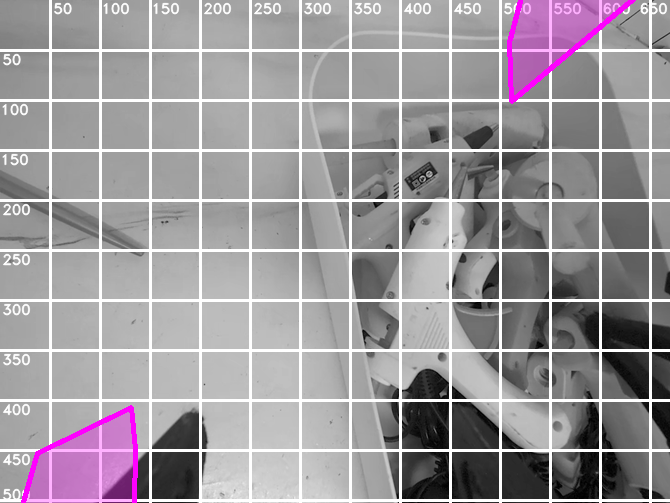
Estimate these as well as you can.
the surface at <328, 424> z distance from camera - 230 mm
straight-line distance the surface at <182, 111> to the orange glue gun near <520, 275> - 249 mm
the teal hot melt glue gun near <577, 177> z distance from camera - 173 mm
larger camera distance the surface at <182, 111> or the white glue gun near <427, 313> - the surface at <182, 111>
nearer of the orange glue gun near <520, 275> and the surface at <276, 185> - the orange glue gun near <520, 275>
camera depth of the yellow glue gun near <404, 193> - 195 mm
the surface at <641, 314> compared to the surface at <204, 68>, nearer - the surface at <641, 314>
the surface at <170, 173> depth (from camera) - 214 mm
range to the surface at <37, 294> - 181 mm
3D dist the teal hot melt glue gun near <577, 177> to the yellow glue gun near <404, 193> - 88 mm
